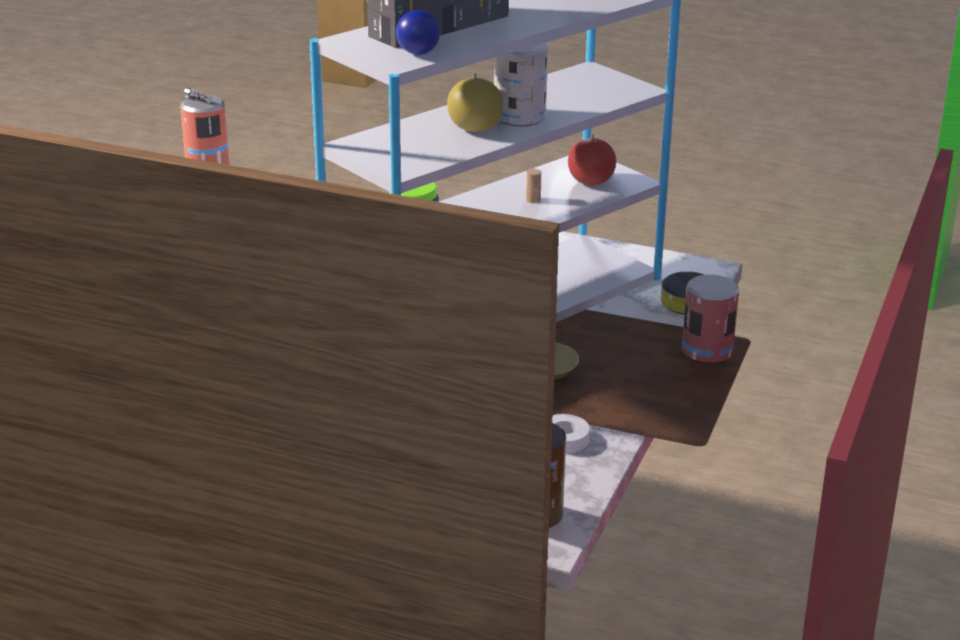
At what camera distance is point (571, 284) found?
2469 mm

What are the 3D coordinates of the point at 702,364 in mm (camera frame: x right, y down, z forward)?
(319, 64, 2292)

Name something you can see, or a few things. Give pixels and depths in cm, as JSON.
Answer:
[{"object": "ball", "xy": [418, 32], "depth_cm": 202.7}, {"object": "cylinder", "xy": [533, 185], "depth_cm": 236.0}]

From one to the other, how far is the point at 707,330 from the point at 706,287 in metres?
0.061

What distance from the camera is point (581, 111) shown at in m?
2.296

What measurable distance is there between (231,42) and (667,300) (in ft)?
11.421

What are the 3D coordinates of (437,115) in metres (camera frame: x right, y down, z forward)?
(-0.061, -0.292, 2.279)

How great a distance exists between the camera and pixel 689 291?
88.98 inches

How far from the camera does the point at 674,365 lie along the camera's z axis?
2.289m

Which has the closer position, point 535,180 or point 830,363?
point 535,180

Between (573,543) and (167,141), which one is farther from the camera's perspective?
(167,141)

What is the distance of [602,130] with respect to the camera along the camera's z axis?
16.080 ft

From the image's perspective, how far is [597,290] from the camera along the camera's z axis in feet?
8.045

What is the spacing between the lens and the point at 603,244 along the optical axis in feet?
8.497

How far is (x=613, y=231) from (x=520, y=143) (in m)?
2.111

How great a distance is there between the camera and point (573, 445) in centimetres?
208.8

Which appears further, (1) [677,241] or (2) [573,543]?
(1) [677,241]

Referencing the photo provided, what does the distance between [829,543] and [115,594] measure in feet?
2.869
